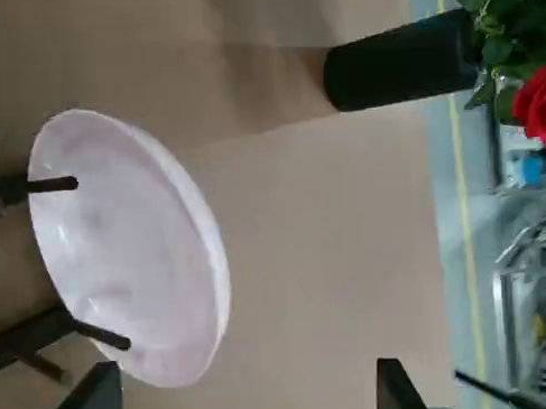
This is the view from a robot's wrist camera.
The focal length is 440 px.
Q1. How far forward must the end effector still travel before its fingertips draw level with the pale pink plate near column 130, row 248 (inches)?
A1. Roughly 5.5 in ahead of the tips.

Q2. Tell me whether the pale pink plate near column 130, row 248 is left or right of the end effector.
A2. That's left.

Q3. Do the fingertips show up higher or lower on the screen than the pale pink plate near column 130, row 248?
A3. In the picture, the fingertips appear lower than the pale pink plate near column 130, row 248.

